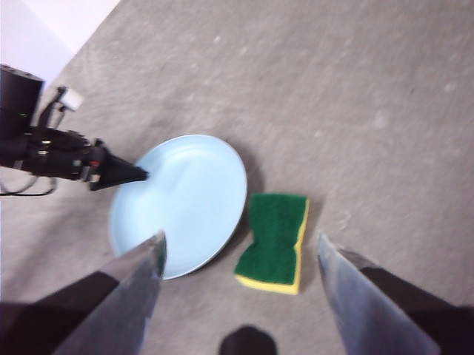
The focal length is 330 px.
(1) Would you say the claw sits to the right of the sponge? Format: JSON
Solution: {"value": false}
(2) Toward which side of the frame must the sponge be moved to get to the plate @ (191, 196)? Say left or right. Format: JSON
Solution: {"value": "left"}
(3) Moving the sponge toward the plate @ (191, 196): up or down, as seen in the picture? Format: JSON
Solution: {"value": "up"}
